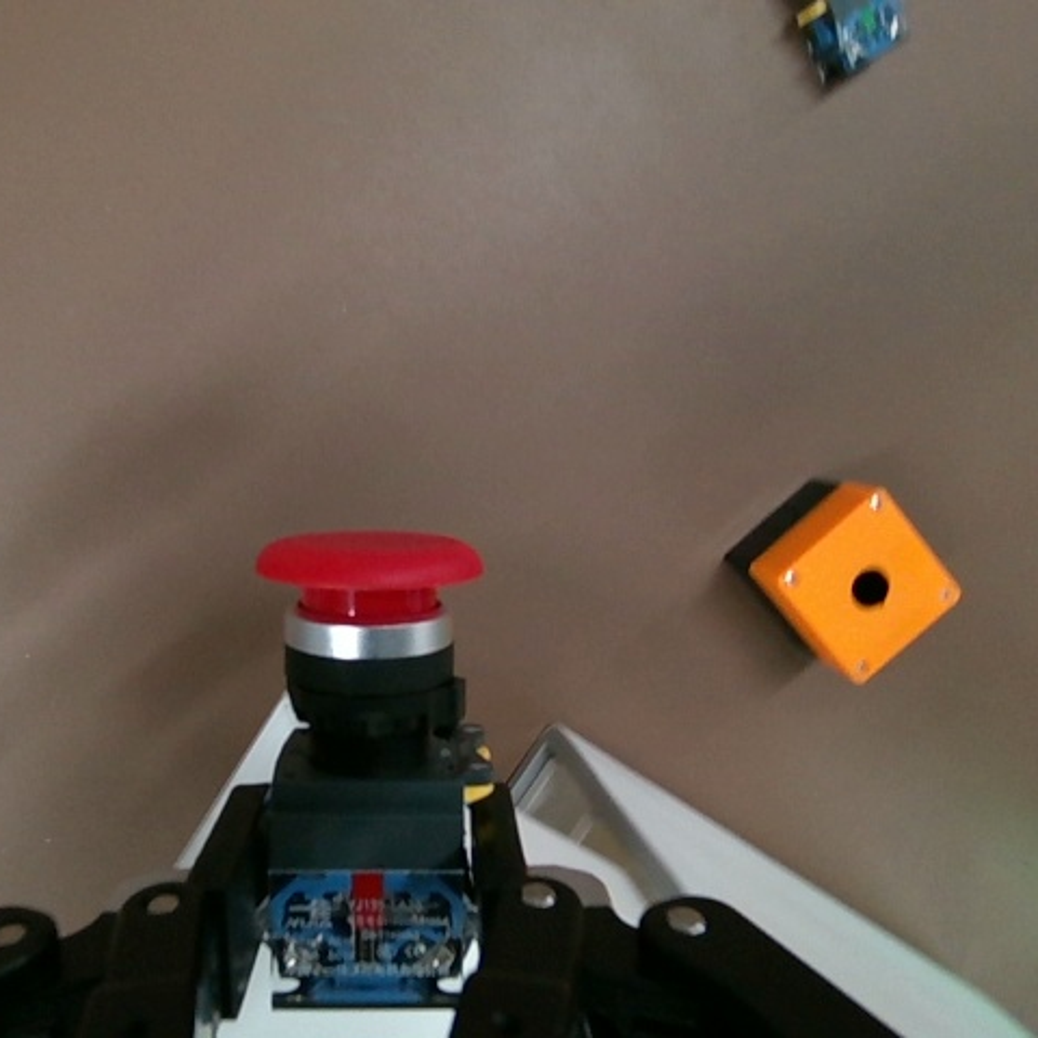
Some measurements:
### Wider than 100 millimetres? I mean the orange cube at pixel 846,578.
No.

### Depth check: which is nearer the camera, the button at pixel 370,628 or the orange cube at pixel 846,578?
The button.

